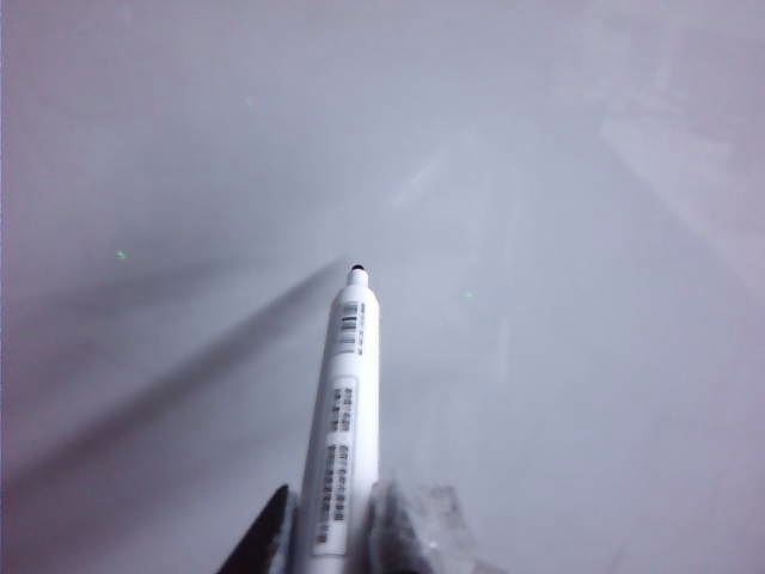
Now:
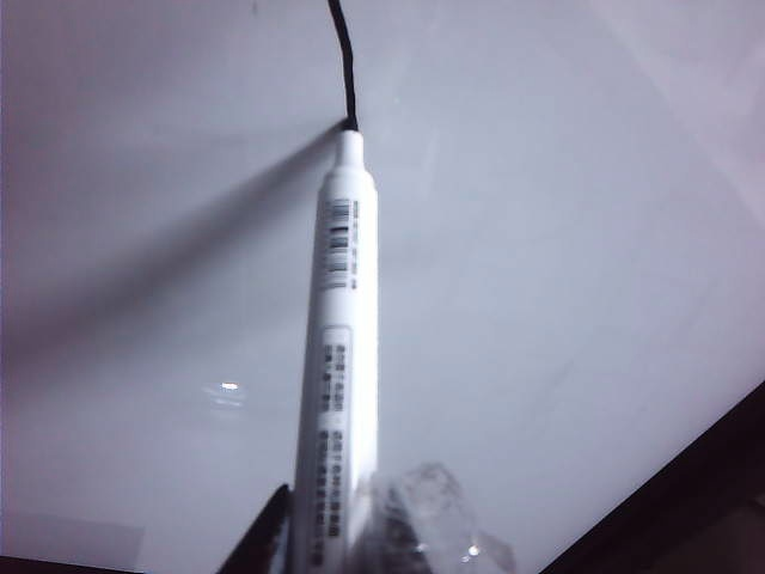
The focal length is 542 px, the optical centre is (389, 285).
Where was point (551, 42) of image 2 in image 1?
[543, 327]
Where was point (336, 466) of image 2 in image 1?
moved
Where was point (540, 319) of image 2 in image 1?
[581, 501]
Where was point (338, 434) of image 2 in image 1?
moved
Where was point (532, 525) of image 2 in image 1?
out of view
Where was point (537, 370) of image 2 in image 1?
[589, 544]
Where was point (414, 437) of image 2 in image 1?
out of view
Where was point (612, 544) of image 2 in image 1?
out of view
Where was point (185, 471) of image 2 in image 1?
out of view
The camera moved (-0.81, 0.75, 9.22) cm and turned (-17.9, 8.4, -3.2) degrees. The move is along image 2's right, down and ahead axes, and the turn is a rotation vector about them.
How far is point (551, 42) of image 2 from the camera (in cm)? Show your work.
Same point in image 1: (543, 327)
Lens distortion: small
Corrected for the turn = (543, 327) rotated by (17.9, -8.4, 3.2) degrees = (464, 163)
Parallax in y = 163 - 42 = 121 px
Pixels from centre = 163 - 285 = -122 px
Depth = (focal length * move down - pixels from centre * move ahead) / parallax = (542 * 0.75 - (-122) * 9.22) / 121 = (406.5 - (-1124.84)) / 121 = 1531.34 / 121 = 12.7 cm
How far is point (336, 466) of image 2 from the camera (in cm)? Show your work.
Same point in image 1: it moved, so can't triangulate
Estimated depth ≈ 9.4 cm
